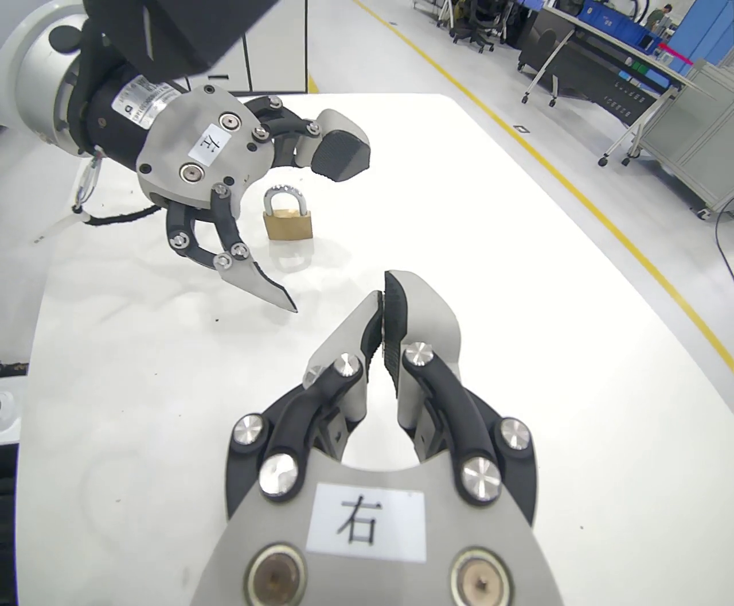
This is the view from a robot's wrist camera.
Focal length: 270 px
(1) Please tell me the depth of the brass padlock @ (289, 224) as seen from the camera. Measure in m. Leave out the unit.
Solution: 0.271
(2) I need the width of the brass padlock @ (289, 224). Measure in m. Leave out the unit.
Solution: 0.045
